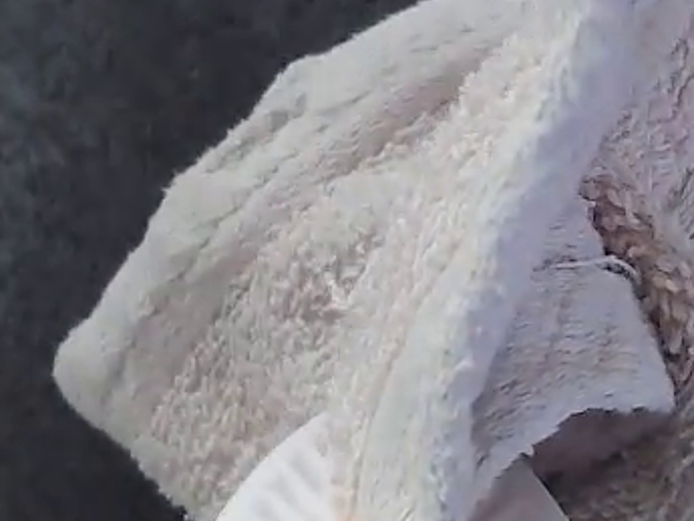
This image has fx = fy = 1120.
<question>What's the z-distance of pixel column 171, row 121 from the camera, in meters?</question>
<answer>Around 0.219 meters.</answer>
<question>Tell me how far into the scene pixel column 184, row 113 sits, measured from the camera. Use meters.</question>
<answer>Around 0.218 meters.</answer>
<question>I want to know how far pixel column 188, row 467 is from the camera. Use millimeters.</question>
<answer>Around 163 millimeters.</answer>
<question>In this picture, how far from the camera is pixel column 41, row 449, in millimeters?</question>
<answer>Around 213 millimeters.</answer>
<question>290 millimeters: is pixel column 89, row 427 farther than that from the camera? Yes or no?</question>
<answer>No.</answer>
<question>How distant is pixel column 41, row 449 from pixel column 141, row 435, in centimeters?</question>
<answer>Around 5.5 centimeters.</answer>
